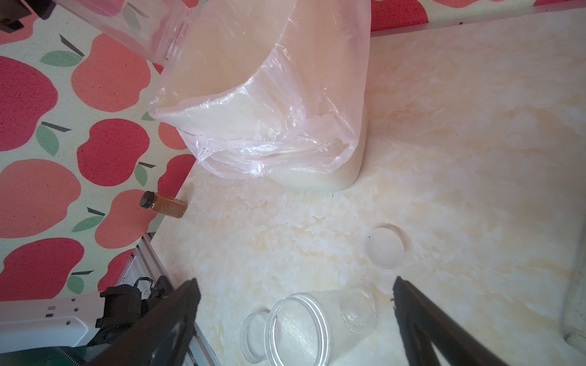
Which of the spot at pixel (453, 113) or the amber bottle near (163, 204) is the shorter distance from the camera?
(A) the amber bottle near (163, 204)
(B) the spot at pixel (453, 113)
B
